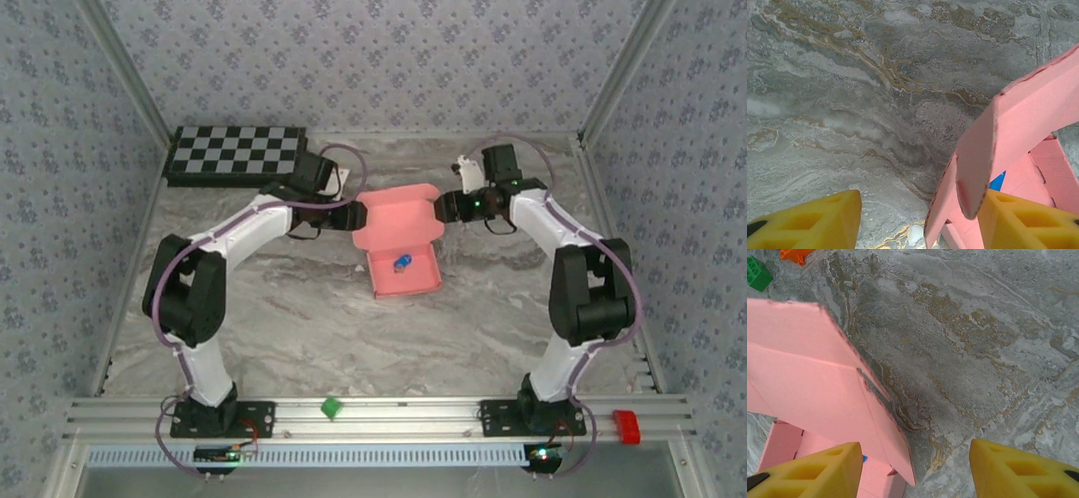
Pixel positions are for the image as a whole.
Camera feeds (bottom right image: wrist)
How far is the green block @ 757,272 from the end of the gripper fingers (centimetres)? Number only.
38.6
